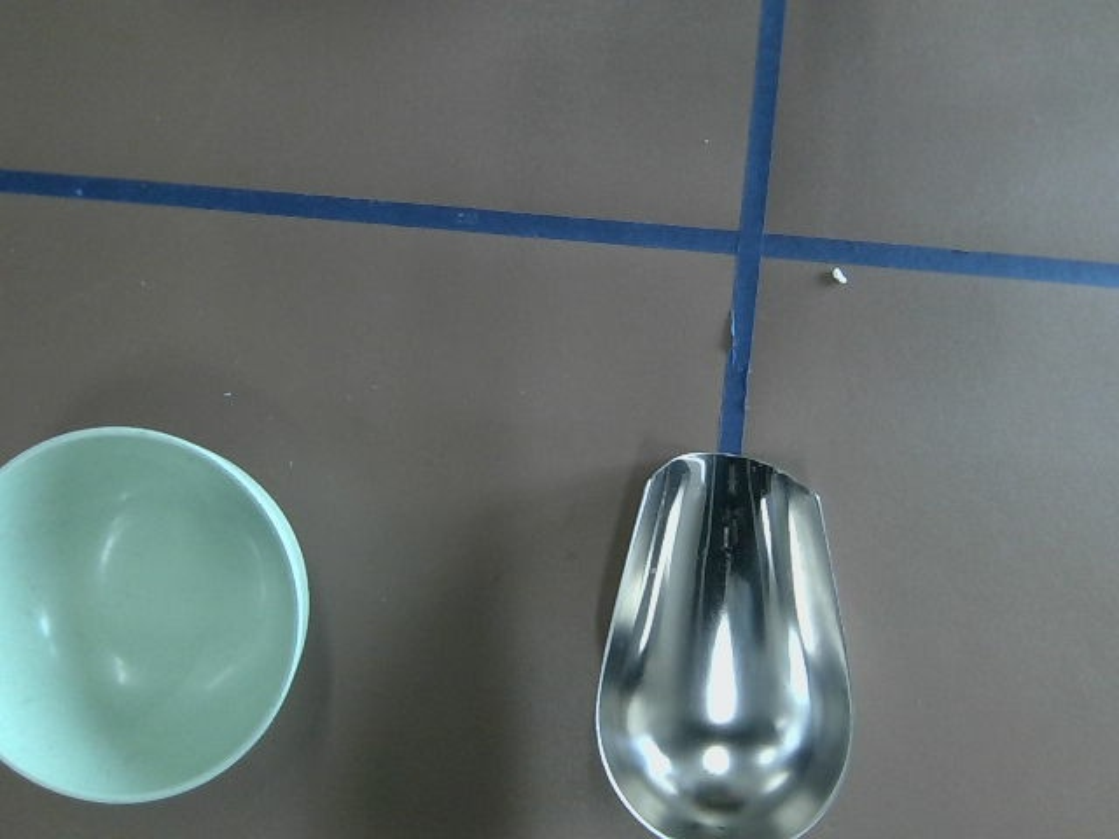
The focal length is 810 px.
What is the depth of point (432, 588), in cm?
34.7
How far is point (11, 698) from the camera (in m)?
0.316
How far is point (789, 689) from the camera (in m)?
0.320
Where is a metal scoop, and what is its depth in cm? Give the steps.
Location: (724, 686)
Opposite edges: (607, 646), (843, 646)
Apparent span = 843 − 607 = 236 px
Physical span ≈ 9.5 cm
Depth = focal length × physical span / apparent span = 810 × 9.5 / 236 = 32.6 cm
